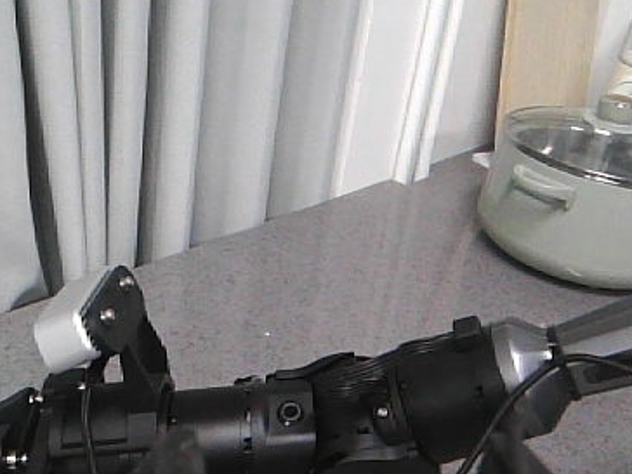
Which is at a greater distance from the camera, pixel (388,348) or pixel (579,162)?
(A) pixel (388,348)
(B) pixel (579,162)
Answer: B
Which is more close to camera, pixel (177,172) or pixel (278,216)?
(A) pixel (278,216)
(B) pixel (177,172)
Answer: B
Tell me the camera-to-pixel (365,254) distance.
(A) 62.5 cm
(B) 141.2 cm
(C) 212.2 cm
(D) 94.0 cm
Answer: D
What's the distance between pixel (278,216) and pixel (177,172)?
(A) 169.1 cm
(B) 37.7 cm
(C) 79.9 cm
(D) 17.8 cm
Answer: D
